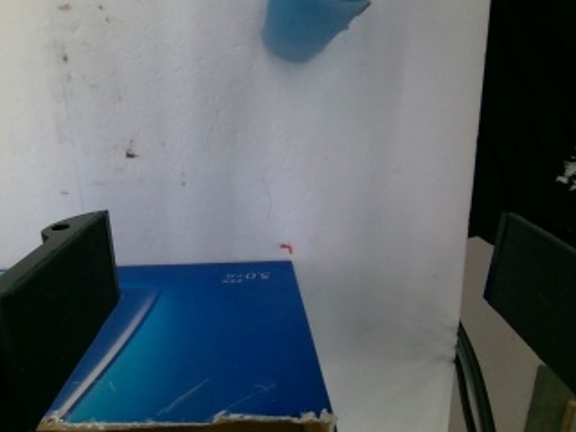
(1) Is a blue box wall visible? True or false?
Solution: true
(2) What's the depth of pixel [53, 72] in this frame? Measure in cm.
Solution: 25.7 cm
